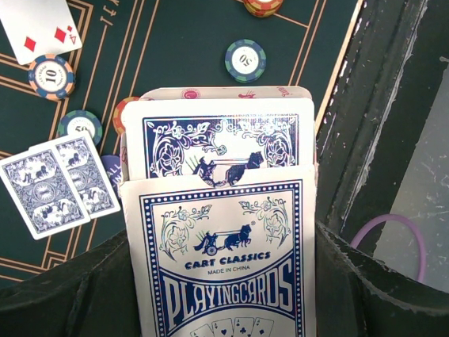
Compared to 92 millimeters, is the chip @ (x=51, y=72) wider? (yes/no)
No.

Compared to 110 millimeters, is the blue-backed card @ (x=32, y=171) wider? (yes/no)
No.

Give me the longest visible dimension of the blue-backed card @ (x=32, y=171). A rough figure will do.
Around 87 millimeters.

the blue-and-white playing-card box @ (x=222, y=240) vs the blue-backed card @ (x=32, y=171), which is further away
The blue-backed card.

